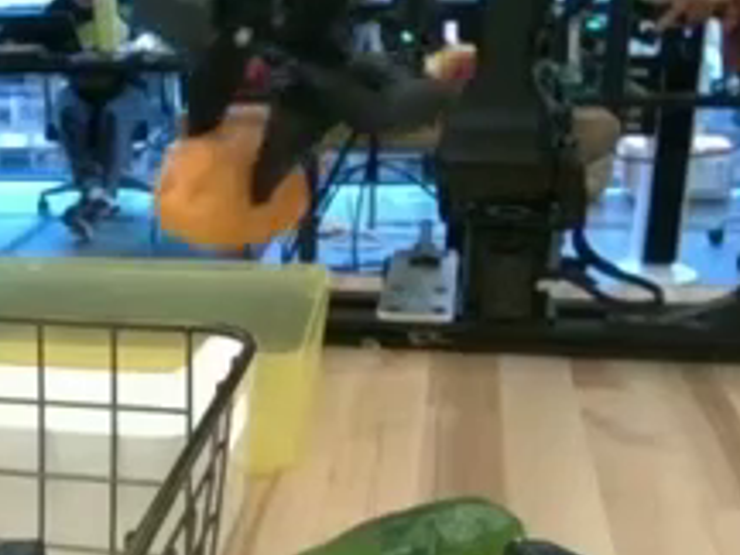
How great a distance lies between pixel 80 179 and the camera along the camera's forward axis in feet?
12.77

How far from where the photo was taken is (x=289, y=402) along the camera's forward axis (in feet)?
1.86

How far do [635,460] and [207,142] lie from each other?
27.2cm

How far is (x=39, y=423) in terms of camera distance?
0.40 metres

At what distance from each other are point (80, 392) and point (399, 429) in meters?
0.19

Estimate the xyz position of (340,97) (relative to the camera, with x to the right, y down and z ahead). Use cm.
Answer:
(-1.5, -7.8, 50.5)

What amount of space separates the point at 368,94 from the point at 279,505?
0.19 m

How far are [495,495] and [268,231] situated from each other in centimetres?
17.5

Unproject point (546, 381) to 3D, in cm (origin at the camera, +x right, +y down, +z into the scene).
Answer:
(10.4, 6.5, 70.3)

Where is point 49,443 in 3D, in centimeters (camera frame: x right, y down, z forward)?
(-12.0, 6.2, 40.2)

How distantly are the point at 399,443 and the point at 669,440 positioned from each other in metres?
0.14

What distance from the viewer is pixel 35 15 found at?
3.63 meters

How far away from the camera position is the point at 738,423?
2.133ft

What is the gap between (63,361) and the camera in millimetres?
596

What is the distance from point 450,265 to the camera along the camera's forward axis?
85.1 cm

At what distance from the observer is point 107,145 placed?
390.1 centimetres

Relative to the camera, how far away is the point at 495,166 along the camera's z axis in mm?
716

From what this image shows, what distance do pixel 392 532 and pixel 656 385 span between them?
1.036 ft
